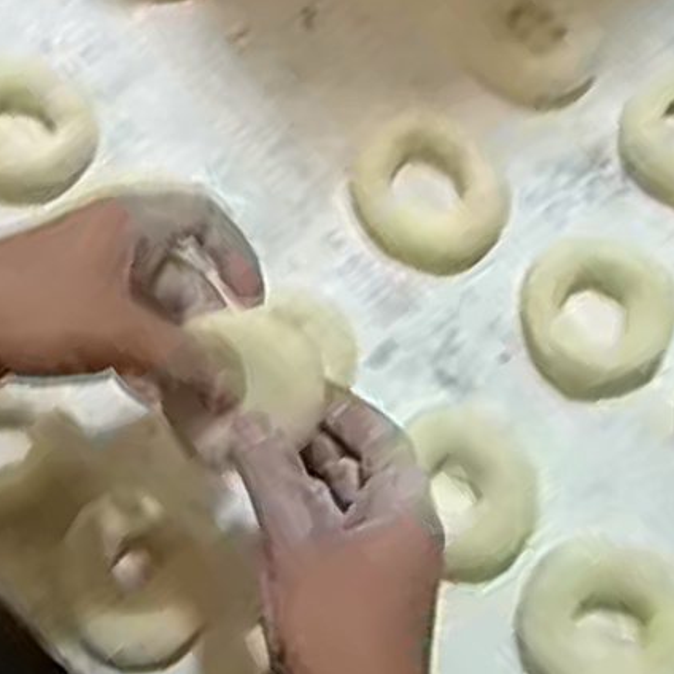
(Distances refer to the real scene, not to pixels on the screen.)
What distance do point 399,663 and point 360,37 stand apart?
1.113 feet

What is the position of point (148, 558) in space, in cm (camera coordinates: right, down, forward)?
(-9.1, 10.6, 58.8)

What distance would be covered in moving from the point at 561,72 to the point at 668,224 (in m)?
0.097

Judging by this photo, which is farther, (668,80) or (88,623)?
(668,80)

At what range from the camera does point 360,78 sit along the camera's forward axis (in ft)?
2.126

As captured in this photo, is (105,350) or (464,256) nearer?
(105,350)

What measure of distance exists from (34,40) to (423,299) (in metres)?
0.255

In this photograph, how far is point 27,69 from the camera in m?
0.638

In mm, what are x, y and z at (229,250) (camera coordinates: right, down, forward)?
(-44, -36, 496)

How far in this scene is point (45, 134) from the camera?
62.7 cm

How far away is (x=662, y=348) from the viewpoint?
2.032 feet

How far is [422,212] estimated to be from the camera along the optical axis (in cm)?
63.2

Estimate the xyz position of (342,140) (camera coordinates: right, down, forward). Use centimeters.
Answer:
(0.3, -10.5, 64.0)

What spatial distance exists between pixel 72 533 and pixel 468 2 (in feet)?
1.143

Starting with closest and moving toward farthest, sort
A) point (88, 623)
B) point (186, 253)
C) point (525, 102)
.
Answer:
point (186, 253) → point (88, 623) → point (525, 102)

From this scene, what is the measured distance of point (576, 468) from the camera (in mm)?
608

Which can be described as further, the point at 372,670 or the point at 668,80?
the point at 668,80

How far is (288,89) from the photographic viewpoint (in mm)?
647

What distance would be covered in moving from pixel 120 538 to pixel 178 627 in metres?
0.050

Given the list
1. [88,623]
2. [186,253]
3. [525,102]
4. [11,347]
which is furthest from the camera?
[525,102]

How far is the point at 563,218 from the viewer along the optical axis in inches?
25.14

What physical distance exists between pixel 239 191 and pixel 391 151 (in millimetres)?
82

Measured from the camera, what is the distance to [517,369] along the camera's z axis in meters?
0.623
